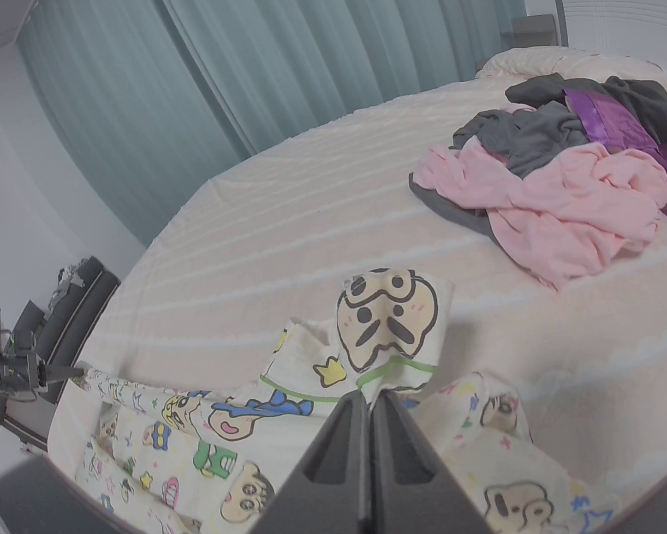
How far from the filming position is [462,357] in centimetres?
15.3

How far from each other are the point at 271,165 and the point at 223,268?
0.53 meters

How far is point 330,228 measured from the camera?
1.128ft

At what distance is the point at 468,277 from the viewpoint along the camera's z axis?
19.4cm

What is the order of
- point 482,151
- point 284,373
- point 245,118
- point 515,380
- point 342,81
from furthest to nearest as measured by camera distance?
point 245,118 > point 342,81 > point 482,151 > point 284,373 > point 515,380

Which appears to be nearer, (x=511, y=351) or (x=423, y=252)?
(x=511, y=351)

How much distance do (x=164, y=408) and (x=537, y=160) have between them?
46.9 centimetres

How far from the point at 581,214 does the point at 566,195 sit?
0.02 metres

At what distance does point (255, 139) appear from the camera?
4.300 feet

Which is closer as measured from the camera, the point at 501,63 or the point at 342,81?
the point at 501,63

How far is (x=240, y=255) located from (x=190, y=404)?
266 mm

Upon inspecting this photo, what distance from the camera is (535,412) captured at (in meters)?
0.10

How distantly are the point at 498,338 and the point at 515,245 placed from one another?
8.2 cm

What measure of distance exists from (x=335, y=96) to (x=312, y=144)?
23.03 inches

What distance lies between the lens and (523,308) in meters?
0.15

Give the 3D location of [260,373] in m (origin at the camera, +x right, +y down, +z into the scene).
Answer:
(-0.074, 0.104, 0.224)

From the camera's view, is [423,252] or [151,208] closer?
[423,252]

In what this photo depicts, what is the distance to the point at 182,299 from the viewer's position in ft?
1.35

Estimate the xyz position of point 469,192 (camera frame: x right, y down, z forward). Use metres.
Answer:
(0.140, -0.079, 0.218)

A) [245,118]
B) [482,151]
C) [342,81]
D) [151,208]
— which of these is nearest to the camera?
[482,151]

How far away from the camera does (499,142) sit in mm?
220

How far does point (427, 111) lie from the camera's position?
571 mm

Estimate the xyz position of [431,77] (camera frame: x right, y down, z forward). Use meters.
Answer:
(0.477, -0.975, 0.961)
